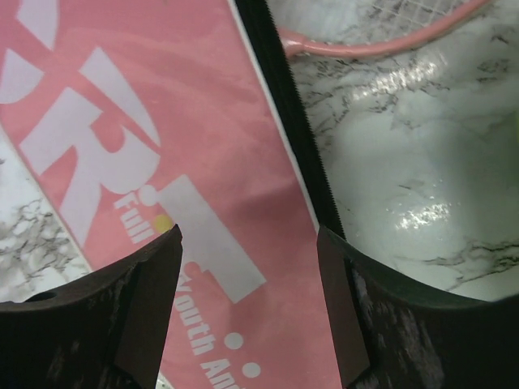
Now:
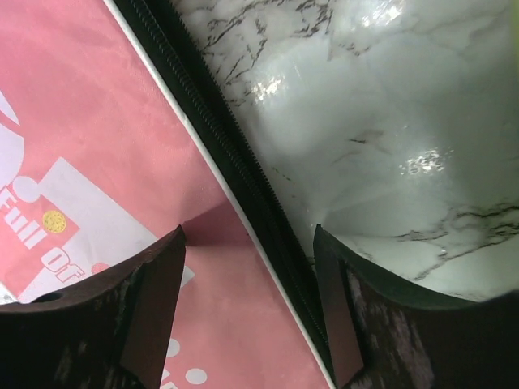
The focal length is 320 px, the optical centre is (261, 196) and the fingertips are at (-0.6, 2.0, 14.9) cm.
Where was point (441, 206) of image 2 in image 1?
[461, 240]
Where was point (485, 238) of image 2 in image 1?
[492, 267]
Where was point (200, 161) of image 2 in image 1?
[297, 190]
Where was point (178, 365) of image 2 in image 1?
[238, 358]
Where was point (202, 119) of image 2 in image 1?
[305, 158]
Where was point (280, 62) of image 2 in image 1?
[356, 126]
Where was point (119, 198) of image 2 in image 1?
[221, 212]
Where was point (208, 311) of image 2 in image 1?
[271, 313]
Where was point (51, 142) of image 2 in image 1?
[180, 162]
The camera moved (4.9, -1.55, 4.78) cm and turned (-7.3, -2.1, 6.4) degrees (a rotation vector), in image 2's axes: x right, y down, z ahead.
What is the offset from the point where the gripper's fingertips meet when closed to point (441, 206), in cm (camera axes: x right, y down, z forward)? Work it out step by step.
In image 1: (461, 240)
Lens distortion: small
Without the rotation = (461, 240) rotated by (7.3, 2.1, -6.4) degrees = (478, 176)
Disparity in x = 478 - 441 = 37 px
Pixels from centre = 478 - 261 = 217 px
Depth = (focal length · move right - pixels from centre · move ahead) / disparity = (320 · 4.9 - 217 · 4.78) / 37 = (1568 - 1037.26) / 37 = 530.74 / 37 = 14.3 cm
Right of the camera = (x - centre x) · depth / focal length = (441 - 261) · 14.3 / 320 = 8.0 cm
Down from the camera = (y - centre y) · depth / focal length = (206 - 196) · 14.3 / 320 = 0.4 cm
From the fingertips = (right, down, depth) - fingertips = (8.0, 0.4, 14.3) - (-0.6, 2.0, 14.9) = (8.6, -1.6, -0.6) cm
Between the fingers? no
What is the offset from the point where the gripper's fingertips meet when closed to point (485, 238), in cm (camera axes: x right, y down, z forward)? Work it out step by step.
In image 1: (492, 267)
Lens distortion: small
Without the rotation = (492, 267) rotated by (7.3, 2.1, -6.4) degrees = (511, 200)
Disparity in y = 200 - 238 = -38 px
Pixels from centre = 200 - 196 = 4 px
Depth = (focal length · move down - pixels from centre · move ahead) / disparity = (320 · (-1.55) - 4 · 4.78) / (-38) = (-496 - 19.12) / (-38) = -515.12 / (-38) = 13.6 cm
Right of the camera ≈ 9.7 cm
Down from the camera ≈ 1.8 cm
From the fingertips = (right, down, depth) - fingertips = (9.7, 1.8, 13.6) - (-0.6, 2.0, 14.9) = (10.3, -0.2, -1.3) cm
Between the fingers? no
